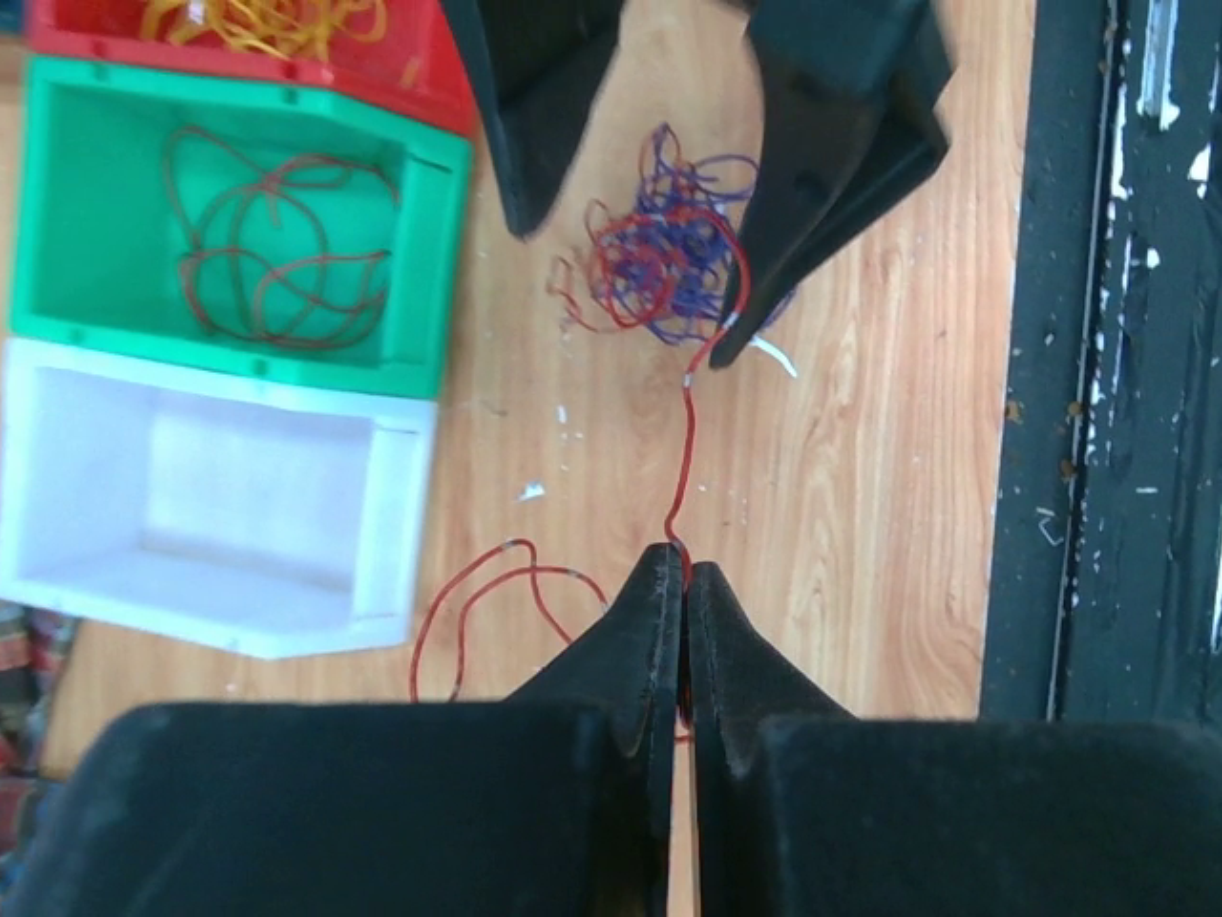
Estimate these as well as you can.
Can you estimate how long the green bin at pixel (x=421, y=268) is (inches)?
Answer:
Roughly 7.3 in.
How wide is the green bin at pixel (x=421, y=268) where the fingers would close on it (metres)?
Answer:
Roughly 0.120 m.
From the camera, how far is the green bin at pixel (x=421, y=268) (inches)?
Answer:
Roughly 14.7 in.
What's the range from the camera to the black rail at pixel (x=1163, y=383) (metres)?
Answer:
Roughly 0.373 m.
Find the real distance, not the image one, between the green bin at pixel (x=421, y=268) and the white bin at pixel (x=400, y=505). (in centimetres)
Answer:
Roughly 11.1 cm.
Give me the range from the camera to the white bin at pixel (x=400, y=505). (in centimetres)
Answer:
Roughly 39.0 cm.
